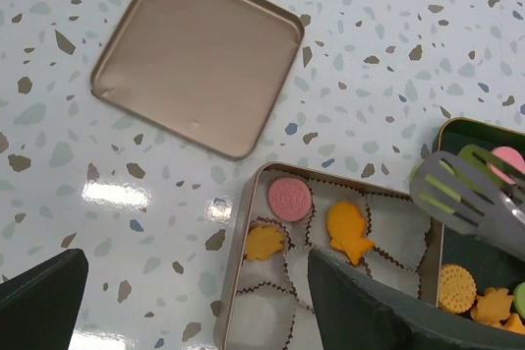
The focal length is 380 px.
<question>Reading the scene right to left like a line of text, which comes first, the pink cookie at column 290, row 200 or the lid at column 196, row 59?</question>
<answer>the pink cookie</answer>
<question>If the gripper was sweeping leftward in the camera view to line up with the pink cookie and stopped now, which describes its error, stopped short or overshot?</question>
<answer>overshot</answer>
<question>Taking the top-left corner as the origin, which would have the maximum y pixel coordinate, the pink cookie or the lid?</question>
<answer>the pink cookie</answer>
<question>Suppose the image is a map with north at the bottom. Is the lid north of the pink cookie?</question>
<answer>no</answer>
